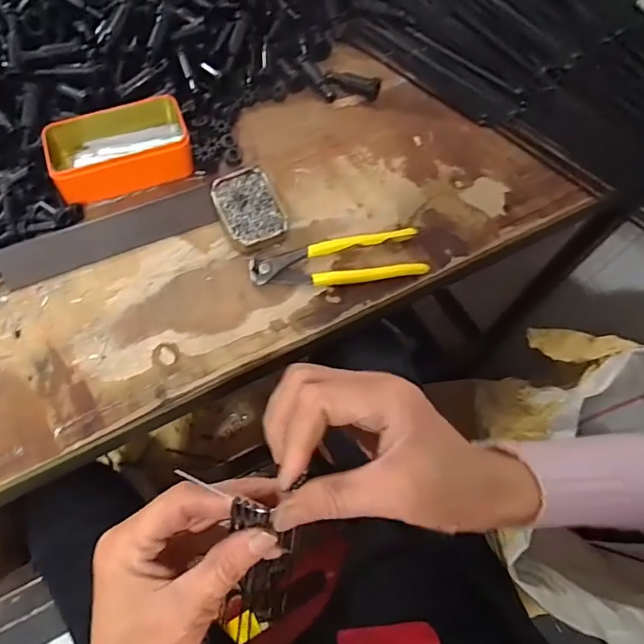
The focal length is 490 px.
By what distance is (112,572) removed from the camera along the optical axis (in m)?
0.231

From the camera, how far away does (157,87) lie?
1.727ft

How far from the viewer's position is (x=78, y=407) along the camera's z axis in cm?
39.8

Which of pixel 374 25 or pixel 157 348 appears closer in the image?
pixel 157 348

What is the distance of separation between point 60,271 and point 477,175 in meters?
0.434

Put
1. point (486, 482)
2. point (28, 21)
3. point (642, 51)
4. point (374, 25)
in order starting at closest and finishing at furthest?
1. point (486, 482)
2. point (28, 21)
3. point (642, 51)
4. point (374, 25)

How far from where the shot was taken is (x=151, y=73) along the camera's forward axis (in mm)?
529

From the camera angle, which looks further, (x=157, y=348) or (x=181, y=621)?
(x=157, y=348)

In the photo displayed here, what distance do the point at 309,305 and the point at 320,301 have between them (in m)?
0.012

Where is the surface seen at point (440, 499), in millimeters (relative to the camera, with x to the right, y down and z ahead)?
(56, 89, 254)

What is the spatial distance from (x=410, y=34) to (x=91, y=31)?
0.373 metres

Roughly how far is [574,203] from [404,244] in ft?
0.573

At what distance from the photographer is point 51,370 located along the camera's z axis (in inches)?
16.15

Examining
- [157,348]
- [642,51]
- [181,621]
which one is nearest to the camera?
[181,621]

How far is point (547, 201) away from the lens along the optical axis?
0.536 meters

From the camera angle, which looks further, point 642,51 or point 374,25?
point 374,25

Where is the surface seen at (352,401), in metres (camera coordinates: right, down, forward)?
(0.012, 0.038, 0.236)

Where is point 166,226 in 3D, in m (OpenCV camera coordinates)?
(-0.161, -0.096, 0.481)

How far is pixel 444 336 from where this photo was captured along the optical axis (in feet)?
3.628

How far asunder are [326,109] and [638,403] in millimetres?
624

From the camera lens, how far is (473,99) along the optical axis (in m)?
0.589

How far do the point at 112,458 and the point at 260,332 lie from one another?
2.499ft

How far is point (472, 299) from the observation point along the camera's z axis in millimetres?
1066
